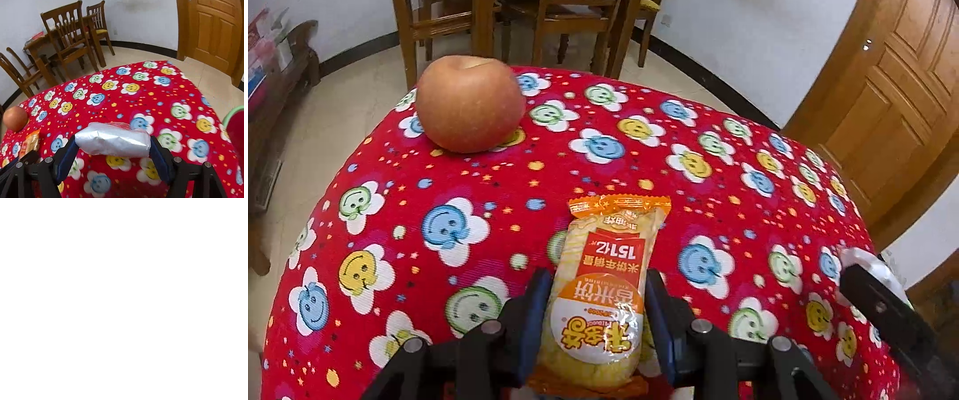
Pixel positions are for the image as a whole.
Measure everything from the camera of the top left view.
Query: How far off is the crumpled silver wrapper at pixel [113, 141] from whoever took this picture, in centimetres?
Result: 9.2 cm.
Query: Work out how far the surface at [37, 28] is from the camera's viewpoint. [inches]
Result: Close to 51.8 in.
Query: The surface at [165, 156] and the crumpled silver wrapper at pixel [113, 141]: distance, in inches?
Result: My estimate is 1.8 in.
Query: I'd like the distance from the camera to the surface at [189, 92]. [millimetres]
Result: 199 mm or so.
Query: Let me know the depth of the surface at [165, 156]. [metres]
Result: The surface at [165, 156] sits about 0.074 m away.
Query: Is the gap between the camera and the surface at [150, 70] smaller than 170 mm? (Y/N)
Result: N
